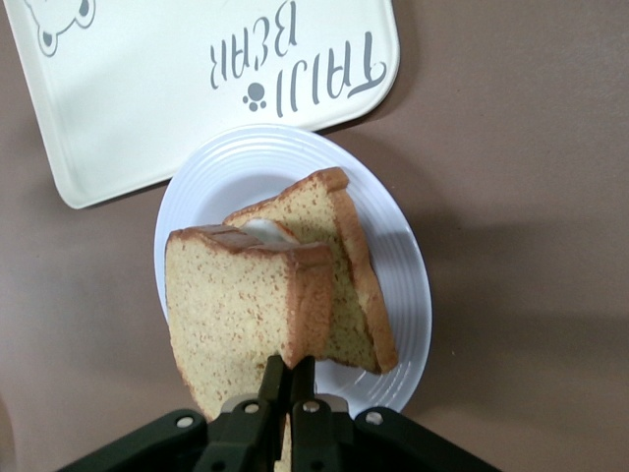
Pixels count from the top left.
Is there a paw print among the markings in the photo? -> Yes, there is a grey paw print next to the lettering.
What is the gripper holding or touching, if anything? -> A slice of bread
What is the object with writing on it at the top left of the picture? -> A cream tray
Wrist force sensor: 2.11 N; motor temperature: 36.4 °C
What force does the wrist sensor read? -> 2.11 N
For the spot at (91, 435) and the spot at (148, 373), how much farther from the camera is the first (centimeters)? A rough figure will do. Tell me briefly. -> The spot at (91, 435) sits 9 cm further back.
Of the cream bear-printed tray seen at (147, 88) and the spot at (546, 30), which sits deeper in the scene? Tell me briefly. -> I'd go with the cream bear-printed tray seen at (147, 88).
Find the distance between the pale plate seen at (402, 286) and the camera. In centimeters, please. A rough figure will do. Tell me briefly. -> I'd say 20 cm.
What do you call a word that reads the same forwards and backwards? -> A palindrome
